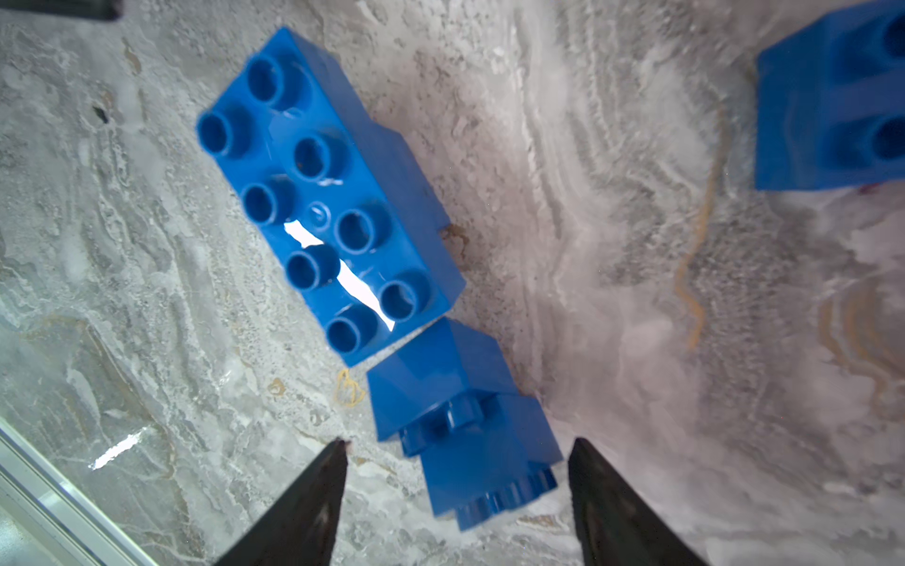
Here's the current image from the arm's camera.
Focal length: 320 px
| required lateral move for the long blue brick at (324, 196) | Left. |
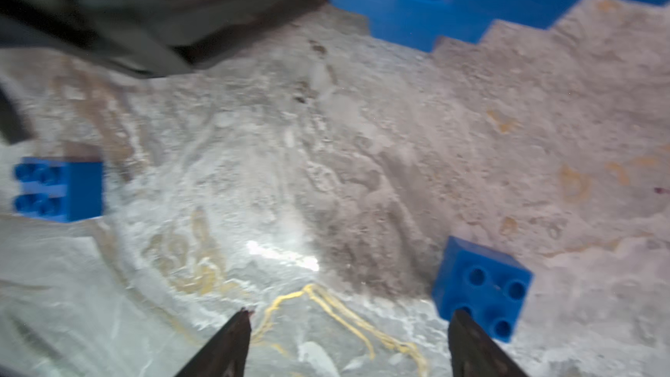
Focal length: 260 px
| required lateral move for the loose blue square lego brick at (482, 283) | Right. |
